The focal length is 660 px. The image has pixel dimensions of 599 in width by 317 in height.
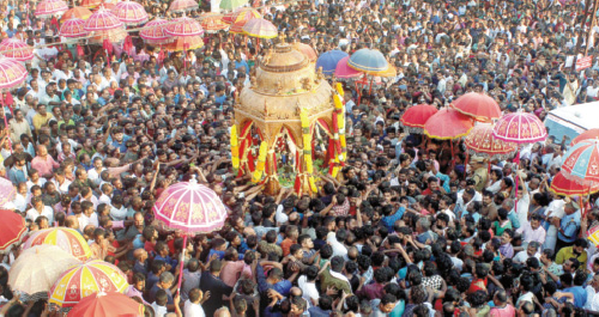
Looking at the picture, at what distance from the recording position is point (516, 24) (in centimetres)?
1882

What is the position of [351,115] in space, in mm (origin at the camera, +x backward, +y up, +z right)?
(-12708, 829, 1001)

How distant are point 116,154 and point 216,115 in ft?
8.42

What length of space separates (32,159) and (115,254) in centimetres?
295

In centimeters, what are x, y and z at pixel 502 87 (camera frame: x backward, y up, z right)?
(-1381, 148, 425)

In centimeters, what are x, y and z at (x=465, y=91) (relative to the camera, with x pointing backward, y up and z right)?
(-1352, 137, 340)

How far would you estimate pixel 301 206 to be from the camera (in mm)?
8825

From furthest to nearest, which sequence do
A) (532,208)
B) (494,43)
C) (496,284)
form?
(494,43) > (532,208) > (496,284)

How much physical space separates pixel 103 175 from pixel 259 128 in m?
2.38

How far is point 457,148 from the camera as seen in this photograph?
11.2 m

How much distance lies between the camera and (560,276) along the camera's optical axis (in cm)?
763

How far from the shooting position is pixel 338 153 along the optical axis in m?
10.5

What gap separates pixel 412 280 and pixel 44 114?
25.4 ft

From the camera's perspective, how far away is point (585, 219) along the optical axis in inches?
348

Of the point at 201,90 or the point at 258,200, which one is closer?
the point at 258,200

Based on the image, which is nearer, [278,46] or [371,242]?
[371,242]

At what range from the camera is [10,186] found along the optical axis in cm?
832

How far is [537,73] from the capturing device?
1509 cm

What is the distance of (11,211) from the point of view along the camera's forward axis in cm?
802

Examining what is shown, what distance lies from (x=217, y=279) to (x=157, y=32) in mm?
9122

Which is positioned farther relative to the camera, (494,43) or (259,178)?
(494,43)

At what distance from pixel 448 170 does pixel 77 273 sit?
21.9 feet

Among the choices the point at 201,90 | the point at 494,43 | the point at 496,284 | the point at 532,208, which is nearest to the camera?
the point at 496,284
